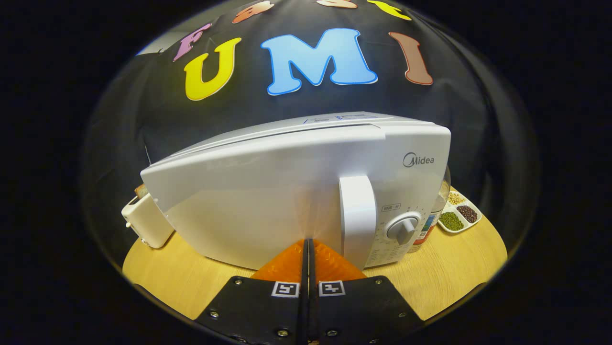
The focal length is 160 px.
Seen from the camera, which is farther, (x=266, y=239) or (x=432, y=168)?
(x=266, y=239)

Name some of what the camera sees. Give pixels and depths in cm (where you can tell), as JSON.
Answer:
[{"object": "wooden worktop", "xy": [449, 278]}, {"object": "white divided dish", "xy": [459, 212]}, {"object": "cream toaster", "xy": [146, 220]}, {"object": "clear bottle", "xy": [432, 215]}, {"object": "microwave", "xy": [296, 191], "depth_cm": 11.4}, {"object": "round control knob", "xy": [402, 228], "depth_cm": 12.6}]

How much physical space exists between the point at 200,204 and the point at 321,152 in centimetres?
13.8

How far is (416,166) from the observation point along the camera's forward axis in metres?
0.10

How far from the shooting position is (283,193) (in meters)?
0.12

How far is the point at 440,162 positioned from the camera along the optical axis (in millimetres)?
93

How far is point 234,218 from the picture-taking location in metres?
0.14

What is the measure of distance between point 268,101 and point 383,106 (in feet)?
1.17

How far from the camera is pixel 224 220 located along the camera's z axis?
0.14 meters

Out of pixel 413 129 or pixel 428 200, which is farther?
pixel 428 200

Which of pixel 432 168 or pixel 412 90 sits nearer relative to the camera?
pixel 432 168

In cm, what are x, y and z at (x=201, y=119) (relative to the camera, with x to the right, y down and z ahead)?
(-42.5, -26.4, 46.0)

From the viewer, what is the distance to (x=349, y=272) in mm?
82

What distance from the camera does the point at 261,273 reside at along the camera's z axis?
0.08 m

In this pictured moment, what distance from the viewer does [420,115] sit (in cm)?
38.7

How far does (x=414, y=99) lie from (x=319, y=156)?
513 mm

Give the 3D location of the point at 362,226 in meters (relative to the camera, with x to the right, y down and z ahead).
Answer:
(0.033, 0.034, 0.090)

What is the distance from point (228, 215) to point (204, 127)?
0.55 metres
